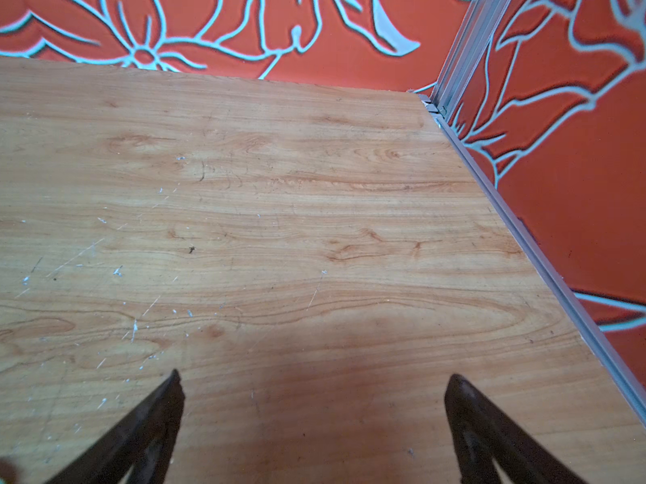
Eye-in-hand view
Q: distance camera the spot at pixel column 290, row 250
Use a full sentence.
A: The distance between the lens and the spot at pixel column 290, row 250 is 21.6 cm.
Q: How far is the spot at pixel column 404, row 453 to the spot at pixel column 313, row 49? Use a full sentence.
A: Going straight from the spot at pixel column 404, row 453 to the spot at pixel column 313, row 49 covers 47.4 cm.
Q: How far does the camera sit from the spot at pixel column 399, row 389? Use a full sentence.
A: The distance between the lens and the spot at pixel column 399, row 389 is 16.8 cm.
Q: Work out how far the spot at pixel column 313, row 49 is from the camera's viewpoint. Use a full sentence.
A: The distance from the camera to the spot at pixel column 313, row 49 is 41.7 cm.
